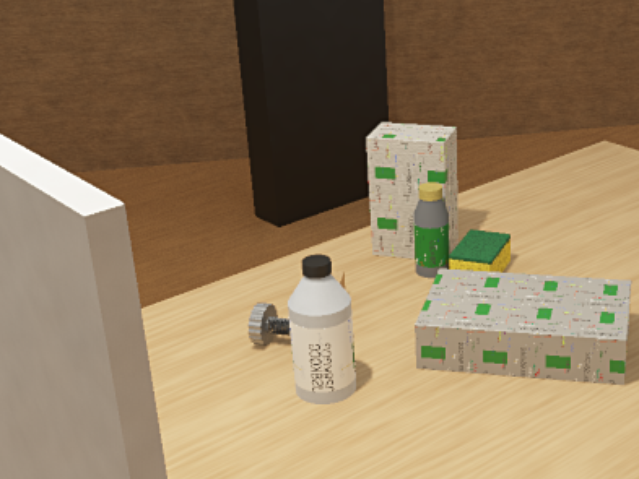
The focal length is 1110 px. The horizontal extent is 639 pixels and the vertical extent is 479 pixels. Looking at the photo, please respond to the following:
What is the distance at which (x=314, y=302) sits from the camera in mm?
1115

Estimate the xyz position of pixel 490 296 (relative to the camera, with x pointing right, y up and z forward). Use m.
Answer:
(0.190, -0.063, 1.230)

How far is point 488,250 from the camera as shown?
1378 mm

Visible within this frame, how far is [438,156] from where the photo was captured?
1.391 meters

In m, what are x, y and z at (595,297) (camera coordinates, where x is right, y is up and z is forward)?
(0.305, -0.064, 1.209)

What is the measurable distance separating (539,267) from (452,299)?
0.760 feet

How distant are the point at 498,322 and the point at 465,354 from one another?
49mm

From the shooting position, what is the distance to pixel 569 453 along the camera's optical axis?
3.413 ft

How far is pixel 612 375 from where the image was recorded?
1142 mm

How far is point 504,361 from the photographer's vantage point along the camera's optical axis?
3.841ft

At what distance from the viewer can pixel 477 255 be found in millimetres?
1367

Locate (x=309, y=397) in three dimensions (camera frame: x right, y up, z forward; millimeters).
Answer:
(-10, -164, 1156)

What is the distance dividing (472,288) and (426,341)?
0.102 m

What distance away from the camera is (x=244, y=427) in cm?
112.6

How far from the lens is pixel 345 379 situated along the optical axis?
1151 mm

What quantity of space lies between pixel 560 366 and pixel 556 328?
0.132 ft
